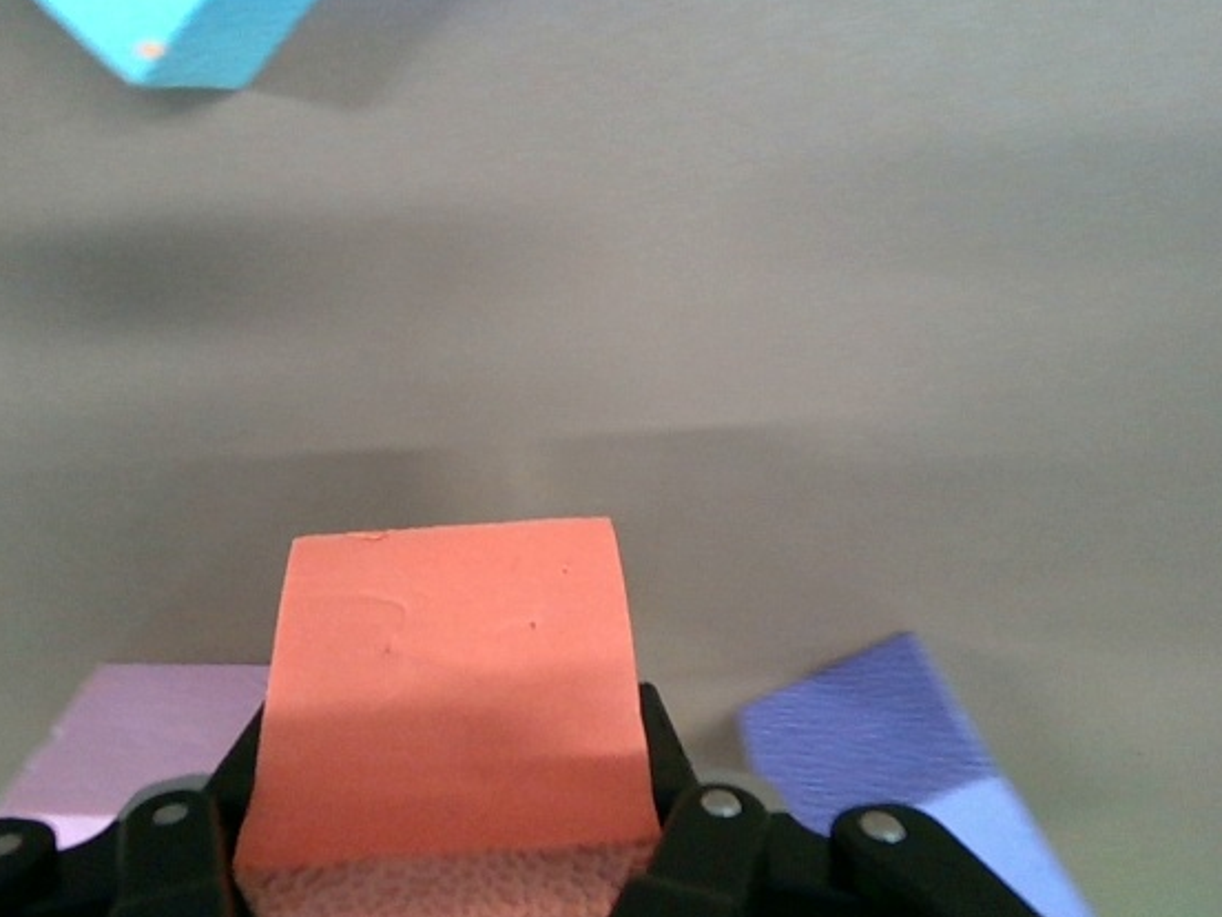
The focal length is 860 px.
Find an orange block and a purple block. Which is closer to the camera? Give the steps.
Orange block: pixel (457, 705), depth ≈ 12.8 cm
Purple block: pixel (147, 723), depth ≈ 24.3 cm
Comparison: 12.8 < 24.3
Closer: orange block
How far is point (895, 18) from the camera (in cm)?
20.2
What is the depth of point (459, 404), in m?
0.241
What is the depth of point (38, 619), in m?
0.272
